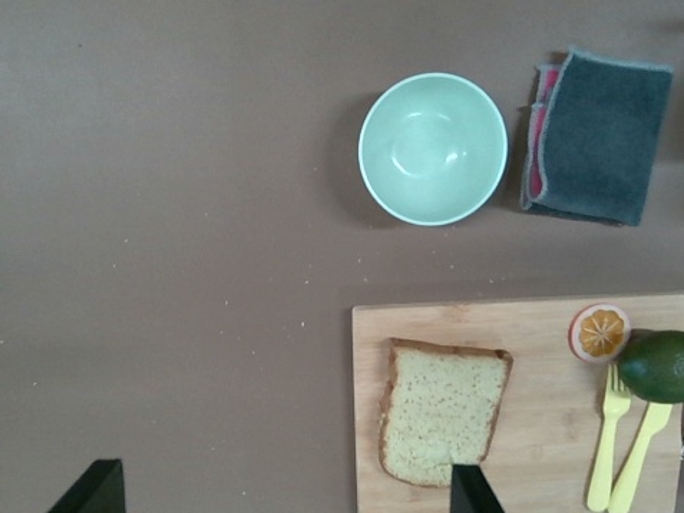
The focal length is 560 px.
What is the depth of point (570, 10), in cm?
47.3
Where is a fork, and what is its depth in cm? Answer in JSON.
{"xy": [604, 433], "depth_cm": 54.3}
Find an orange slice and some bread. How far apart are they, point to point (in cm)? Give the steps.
Orange slice: pixel (598, 331), depth ~ 51.8 cm
Bread: pixel (445, 411), depth ~ 51.8 cm
Difference across the image ~ 16.3 cm
Depth difference = 51.8 - 51.8 = 0.0 cm
Straight-line distance = sqrt(difference across the image**2 + depth difference**2) = sqrt(16.3**2 + 0.0**2) = 16.3 cm
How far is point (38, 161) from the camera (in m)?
0.487
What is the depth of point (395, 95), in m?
0.441
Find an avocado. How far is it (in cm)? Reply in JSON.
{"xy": [671, 366], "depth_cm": 46.9}
